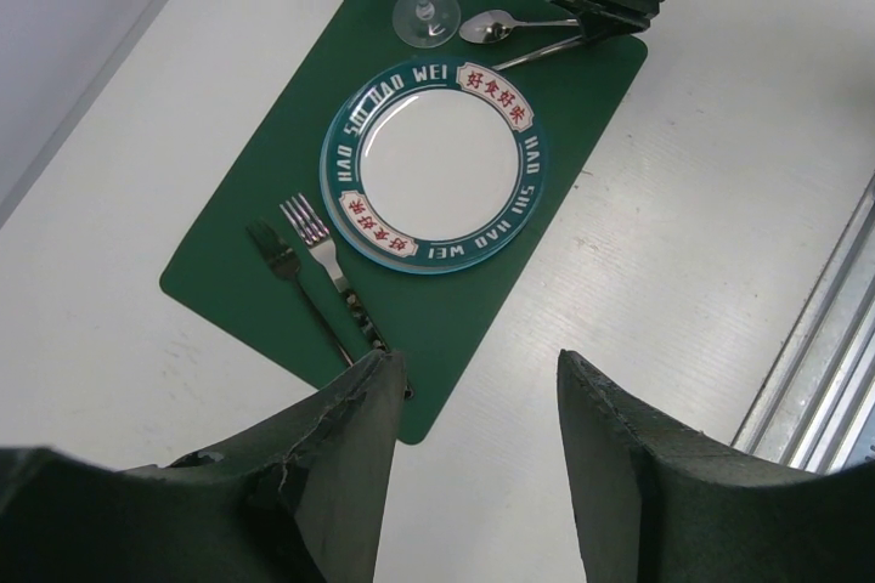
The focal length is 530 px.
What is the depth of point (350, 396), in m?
0.104
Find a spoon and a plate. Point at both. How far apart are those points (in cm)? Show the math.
Spoon: at (487, 33), depth ≈ 51.1 cm
Plate: at (434, 151), depth ≈ 49.3 cm
Offset across the image ≈ 13.1 cm
Depth offset = 51.1 - 49.3 = 1.8 cm
Distance = sqrt(offset across the image^2 + depth offset^2) = sqrt(13.1^2 + 1.8^2) = 13.2 cm
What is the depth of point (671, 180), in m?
0.494
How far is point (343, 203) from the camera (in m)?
0.482
